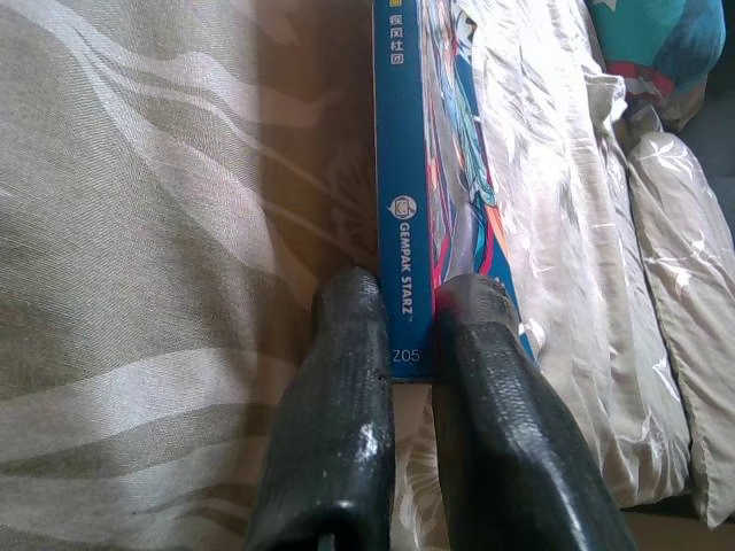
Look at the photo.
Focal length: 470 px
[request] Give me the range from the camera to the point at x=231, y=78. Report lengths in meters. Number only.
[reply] 0.106
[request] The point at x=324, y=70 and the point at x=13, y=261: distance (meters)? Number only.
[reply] 0.095
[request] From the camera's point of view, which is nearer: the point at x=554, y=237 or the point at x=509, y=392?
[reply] point at x=509, y=392
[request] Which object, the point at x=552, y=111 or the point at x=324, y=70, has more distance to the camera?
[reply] point at x=552, y=111
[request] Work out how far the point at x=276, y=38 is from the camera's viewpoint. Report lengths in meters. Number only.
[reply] 0.122
